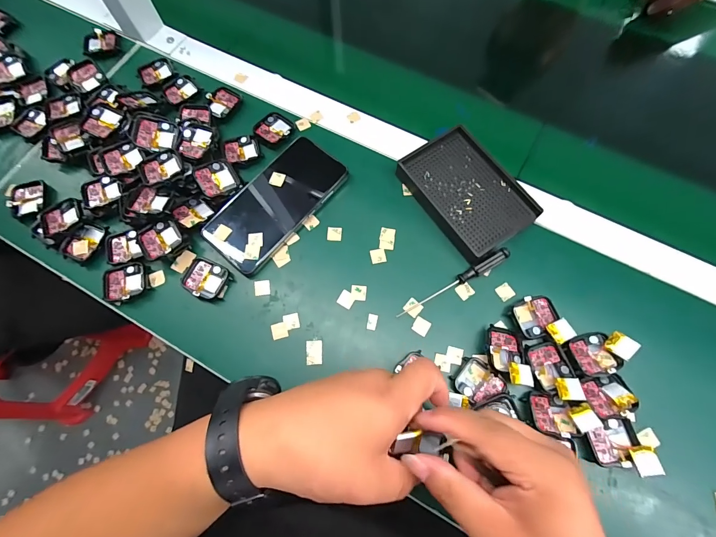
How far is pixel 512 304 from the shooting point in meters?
0.35

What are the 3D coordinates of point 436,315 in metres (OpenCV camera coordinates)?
(0.079, 0.048, 0.349)

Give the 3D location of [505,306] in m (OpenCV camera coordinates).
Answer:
(0.149, 0.038, 0.350)

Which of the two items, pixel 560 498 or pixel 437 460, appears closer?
pixel 560 498

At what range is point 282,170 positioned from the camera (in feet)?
1.28

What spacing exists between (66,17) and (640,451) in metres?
0.84

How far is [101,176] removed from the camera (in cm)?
38.8

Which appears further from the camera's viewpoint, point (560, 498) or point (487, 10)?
point (487, 10)

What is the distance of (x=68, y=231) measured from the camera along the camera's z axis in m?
0.37

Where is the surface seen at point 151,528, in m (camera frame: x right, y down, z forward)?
(-0.134, 0.169, 0.225)

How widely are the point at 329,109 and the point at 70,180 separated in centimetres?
32.3

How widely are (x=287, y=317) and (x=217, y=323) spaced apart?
0.07 m

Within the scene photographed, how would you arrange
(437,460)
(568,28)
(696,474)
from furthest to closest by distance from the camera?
1. (568,28)
2. (696,474)
3. (437,460)

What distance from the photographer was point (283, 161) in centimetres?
39.8

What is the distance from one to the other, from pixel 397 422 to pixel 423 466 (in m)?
0.03

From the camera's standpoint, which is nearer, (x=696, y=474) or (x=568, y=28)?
(x=696, y=474)

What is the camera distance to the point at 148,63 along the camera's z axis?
0.45 meters

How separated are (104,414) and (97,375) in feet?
0.44

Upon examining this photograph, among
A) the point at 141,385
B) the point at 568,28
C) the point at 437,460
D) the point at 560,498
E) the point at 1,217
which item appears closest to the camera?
the point at 560,498

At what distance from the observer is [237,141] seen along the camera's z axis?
1.345ft

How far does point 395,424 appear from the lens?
221mm

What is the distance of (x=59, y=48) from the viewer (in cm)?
45.9

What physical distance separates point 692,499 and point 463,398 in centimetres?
20.8
